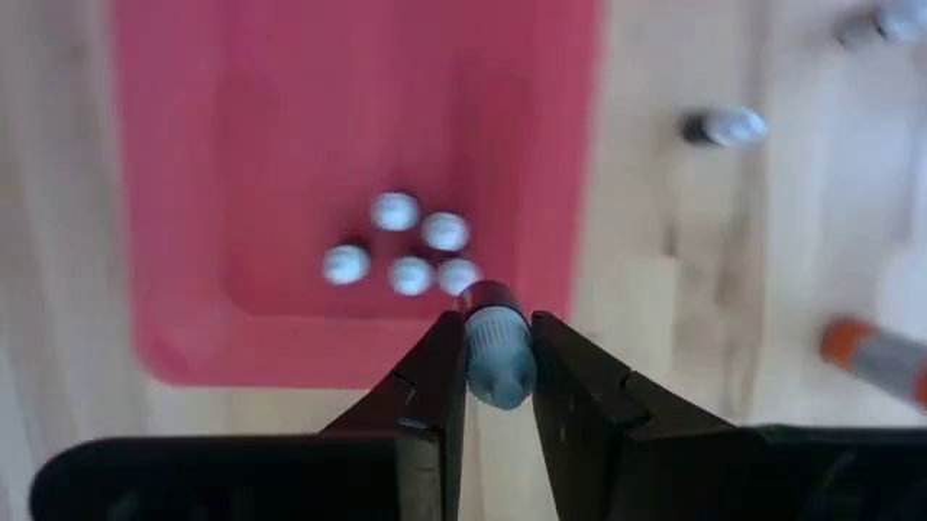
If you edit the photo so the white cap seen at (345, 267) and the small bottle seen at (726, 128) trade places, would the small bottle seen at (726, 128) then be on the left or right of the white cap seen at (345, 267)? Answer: left
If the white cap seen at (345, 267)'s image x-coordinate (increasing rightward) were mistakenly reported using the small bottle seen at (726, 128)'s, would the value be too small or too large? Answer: too large
